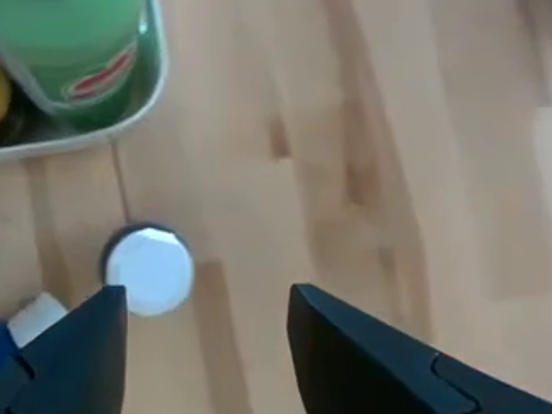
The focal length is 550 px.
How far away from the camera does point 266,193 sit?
0.928 ft

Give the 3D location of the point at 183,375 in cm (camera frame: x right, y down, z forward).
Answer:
(-4.6, 8.3, 26.8)

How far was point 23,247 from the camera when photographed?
24.9cm

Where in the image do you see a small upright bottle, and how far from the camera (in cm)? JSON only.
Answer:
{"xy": [147, 271], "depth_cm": 16.9}

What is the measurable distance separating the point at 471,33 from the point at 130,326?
0.763 ft

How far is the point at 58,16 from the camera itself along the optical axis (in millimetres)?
122

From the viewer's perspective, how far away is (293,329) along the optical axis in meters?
0.107

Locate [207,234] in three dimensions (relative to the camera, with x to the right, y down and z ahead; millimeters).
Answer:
(-35, 13, 274)

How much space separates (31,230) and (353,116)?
171 millimetres

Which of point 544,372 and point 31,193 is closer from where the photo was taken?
point 31,193

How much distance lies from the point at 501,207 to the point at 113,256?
0.223m

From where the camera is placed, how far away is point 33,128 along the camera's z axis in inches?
8.67

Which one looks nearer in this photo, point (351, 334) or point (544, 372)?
point (351, 334)

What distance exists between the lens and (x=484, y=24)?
31.8 cm

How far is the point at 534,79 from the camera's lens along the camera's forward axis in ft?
1.064

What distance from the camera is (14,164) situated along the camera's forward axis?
9.82 inches

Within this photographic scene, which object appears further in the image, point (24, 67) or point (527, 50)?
point (527, 50)

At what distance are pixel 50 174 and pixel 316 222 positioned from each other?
0.440 feet
